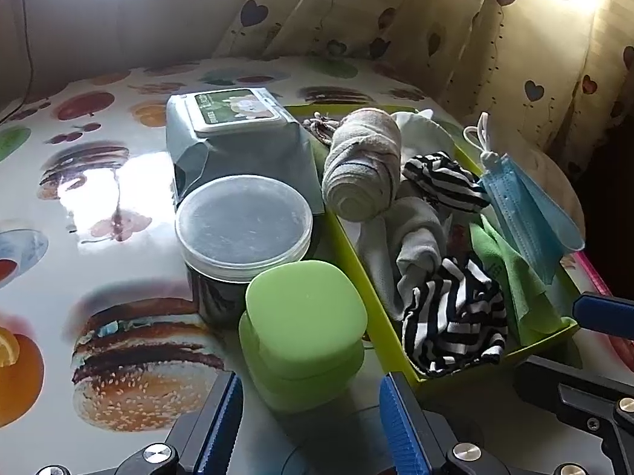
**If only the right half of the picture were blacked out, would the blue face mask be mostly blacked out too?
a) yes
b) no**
a

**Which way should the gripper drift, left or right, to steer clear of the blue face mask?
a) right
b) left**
b

